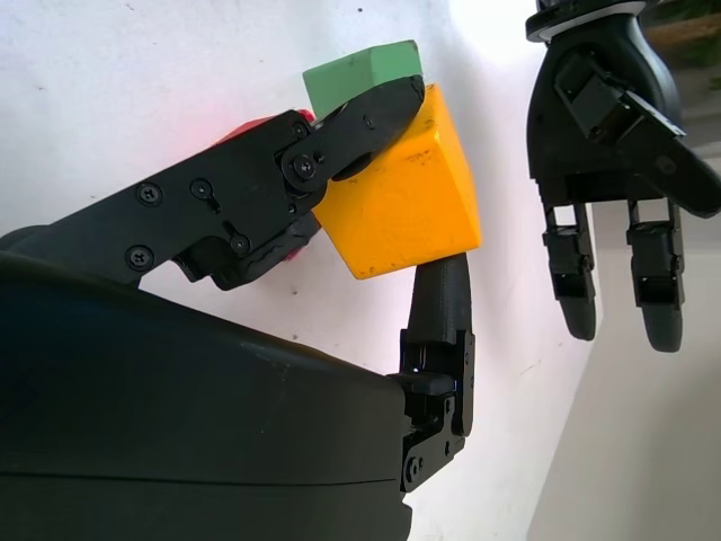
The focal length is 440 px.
From the camera's viewpoint, the farther of the spot at [505, 37] and the spot at [559, 96] is the spot at [505, 37].
Seen from the camera, the spot at [517, 402] lies at a depth of 19.4 inches.
Between the spot at [195, 147] and the spot at [491, 388], the nearer to the camera turns out to be the spot at [195, 147].
The camera sees the spot at [106, 156] at a depth of 6.7 inches.
The camera is separated from the spot at [126, 73] by 6.8 inches.
The distance of the spot at [126, 73] from the spot at [195, 147] is about 1.5 inches.
